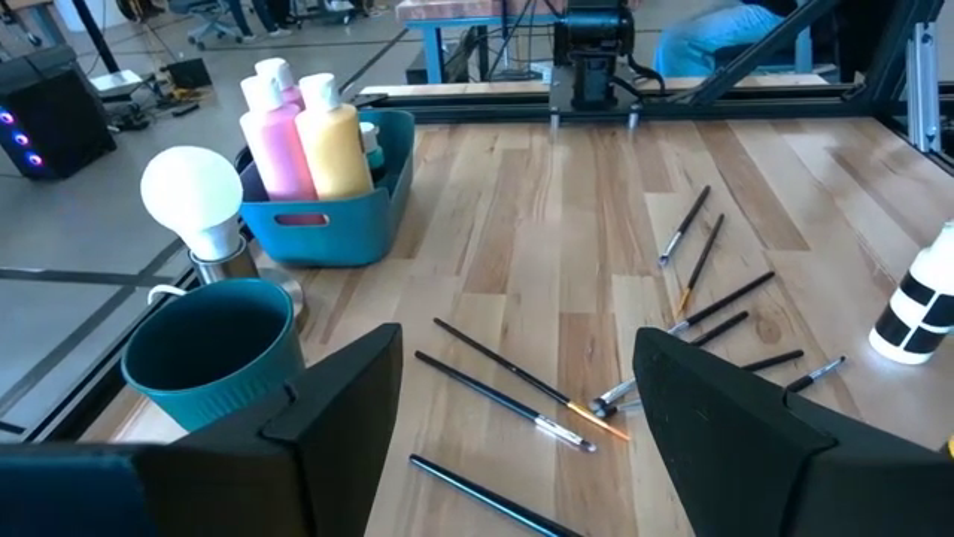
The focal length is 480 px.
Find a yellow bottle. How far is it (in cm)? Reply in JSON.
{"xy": [330, 132], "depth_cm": 38.1}
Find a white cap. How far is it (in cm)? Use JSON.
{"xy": [319, 91], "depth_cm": 37.2}
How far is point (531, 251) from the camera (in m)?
0.454
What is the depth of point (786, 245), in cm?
43.1
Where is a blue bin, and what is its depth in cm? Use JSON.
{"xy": [349, 240], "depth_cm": 42.5}
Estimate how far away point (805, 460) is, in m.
0.059
